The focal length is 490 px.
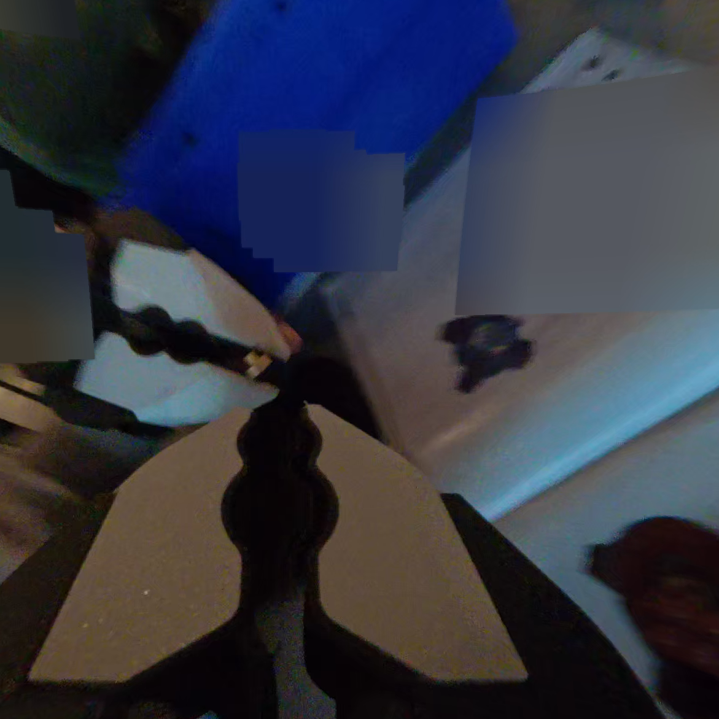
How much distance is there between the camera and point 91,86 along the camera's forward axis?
75.2 cm

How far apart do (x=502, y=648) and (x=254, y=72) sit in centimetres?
27.6

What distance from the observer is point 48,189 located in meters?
0.77

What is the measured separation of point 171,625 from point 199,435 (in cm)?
5.0

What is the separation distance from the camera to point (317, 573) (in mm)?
73

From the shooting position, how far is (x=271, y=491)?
9.67 inches

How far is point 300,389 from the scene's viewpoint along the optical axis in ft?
0.91

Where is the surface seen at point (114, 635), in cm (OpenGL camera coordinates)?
(-3.4, -3.8, -5.8)

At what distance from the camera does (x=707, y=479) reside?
0.16 m

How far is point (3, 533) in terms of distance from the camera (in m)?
0.21

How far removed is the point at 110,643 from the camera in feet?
0.18

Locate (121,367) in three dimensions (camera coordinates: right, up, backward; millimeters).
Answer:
(-91, -5, -179)

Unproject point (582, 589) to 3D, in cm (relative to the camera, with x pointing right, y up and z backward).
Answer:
(7.0, -7.5, -15.9)

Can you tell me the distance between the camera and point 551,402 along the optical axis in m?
0.20
